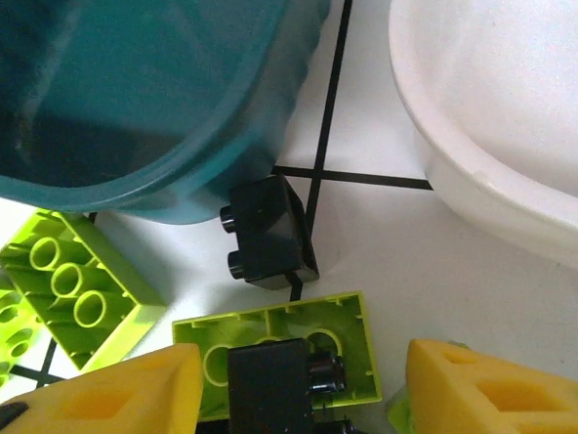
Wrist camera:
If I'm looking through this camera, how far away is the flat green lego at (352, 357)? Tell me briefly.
Depth: 4.6 in.

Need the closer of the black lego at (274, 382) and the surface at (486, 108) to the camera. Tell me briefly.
It looks like the black lego at (274, 382) is nearer.

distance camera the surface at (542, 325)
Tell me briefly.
It's 4.8 in away.

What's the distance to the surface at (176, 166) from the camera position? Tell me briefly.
I'd estimate 3.6 in.

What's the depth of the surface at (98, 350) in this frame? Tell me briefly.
I'd estimate 5.2 in.

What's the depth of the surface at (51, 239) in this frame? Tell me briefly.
That's 5.9 in.

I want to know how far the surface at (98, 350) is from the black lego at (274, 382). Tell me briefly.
I'd say 3.1 in.

